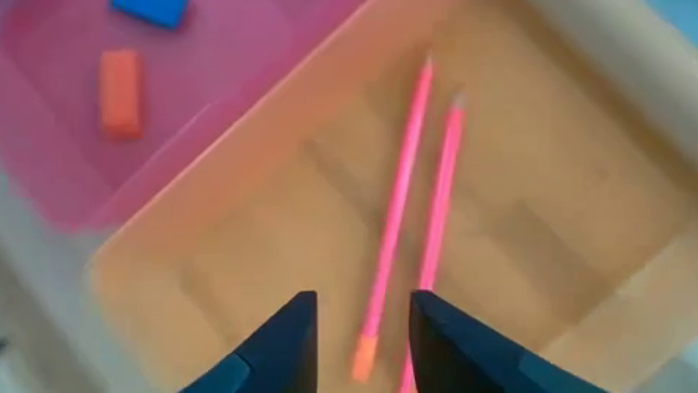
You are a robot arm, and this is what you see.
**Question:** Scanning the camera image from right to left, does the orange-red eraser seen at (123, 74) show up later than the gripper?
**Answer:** Yes

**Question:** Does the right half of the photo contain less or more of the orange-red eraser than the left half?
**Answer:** Less

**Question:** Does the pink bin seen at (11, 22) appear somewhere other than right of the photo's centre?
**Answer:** Yes

